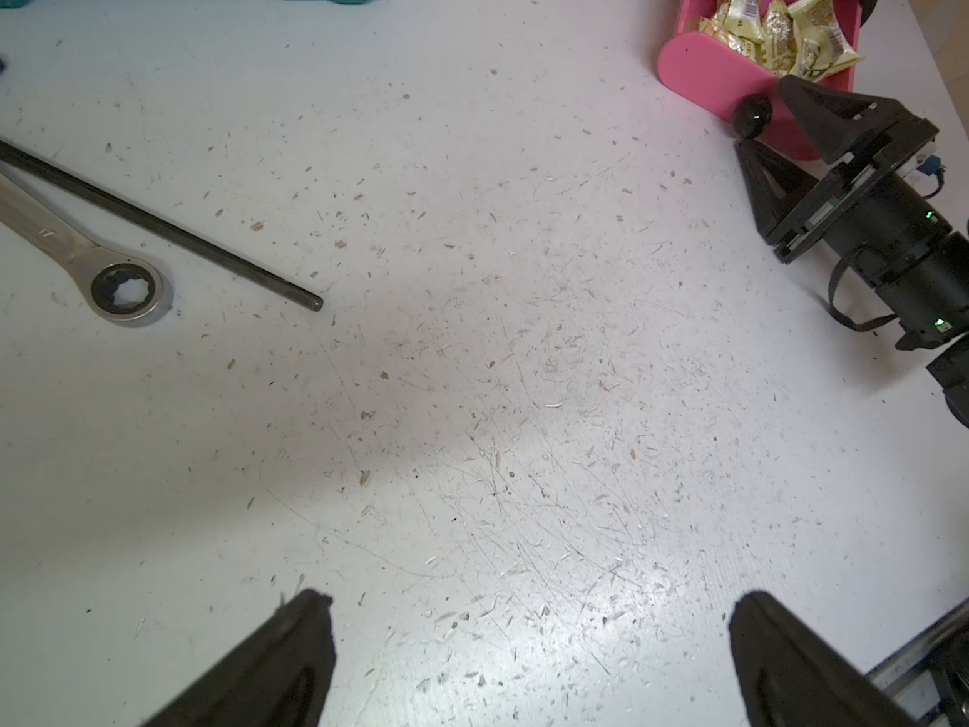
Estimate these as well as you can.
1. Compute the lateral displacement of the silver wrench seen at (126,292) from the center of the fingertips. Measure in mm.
214 left
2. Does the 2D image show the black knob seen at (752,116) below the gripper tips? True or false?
False.
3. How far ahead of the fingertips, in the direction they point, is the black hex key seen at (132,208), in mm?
170
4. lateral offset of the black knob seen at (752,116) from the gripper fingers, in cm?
17.9 right
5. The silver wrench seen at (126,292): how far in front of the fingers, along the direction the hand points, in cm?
15.1
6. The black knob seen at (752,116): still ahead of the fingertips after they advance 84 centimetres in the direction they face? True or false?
False.
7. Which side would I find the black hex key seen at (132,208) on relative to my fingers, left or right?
left
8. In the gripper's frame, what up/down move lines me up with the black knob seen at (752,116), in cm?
10.9 up
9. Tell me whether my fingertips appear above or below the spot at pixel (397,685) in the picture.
Above.
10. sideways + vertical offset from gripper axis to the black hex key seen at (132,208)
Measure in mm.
212 left and 61 up
